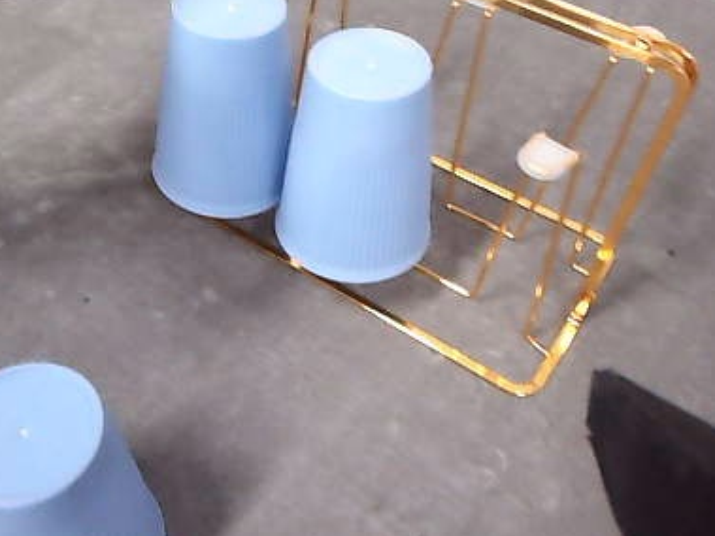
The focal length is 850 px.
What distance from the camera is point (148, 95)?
0.57 meters

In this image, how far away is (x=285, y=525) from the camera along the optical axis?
0.40m

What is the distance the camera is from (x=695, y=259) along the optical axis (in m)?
0.52

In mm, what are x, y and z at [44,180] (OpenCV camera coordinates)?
(-196, -54, 515)

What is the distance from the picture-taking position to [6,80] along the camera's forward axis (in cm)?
57.2

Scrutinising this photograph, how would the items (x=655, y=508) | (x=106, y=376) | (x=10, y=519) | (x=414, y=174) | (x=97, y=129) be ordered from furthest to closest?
(x=97, y=129) > (x=106, y=376) > (x=414, y=174) > (x=10, y=519) > (x=655, y=508)

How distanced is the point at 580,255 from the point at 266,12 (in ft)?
0.78

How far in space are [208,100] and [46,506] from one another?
20.5 centimetres

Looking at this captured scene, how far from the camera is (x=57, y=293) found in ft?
1.52

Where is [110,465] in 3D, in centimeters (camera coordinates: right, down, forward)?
(-8.9, 7.1, 30.5)

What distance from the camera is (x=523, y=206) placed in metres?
0.53

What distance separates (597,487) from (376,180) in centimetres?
17.9

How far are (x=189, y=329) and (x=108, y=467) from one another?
0.16m

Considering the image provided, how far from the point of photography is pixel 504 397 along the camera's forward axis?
1.480 ft

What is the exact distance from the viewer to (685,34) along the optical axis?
666 millimetres

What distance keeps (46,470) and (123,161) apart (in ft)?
0.94

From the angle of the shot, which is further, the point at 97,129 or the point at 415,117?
the point at 97,129

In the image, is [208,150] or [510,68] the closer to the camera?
[208,150]

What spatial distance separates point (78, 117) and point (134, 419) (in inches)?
9.22

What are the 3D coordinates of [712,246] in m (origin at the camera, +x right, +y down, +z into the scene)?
(0.208, -0.014, 0.529)

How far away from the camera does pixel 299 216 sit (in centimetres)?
42.4

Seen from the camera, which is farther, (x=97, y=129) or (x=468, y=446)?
(x=97, y=129)

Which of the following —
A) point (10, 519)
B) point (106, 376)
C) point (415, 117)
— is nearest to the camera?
point (10, 519)
